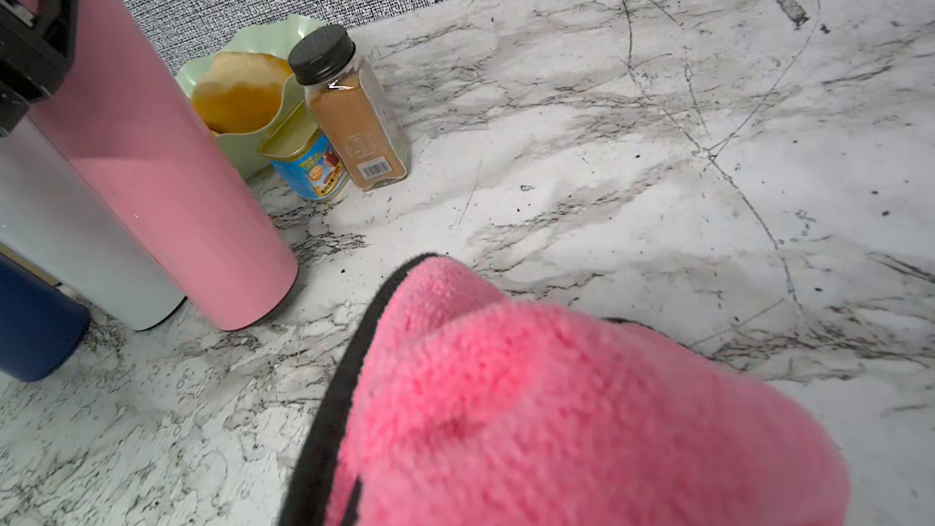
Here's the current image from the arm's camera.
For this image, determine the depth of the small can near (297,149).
13.3 in
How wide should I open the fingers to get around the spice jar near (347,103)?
1.9 in
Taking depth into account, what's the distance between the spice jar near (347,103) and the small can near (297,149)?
2.5 in
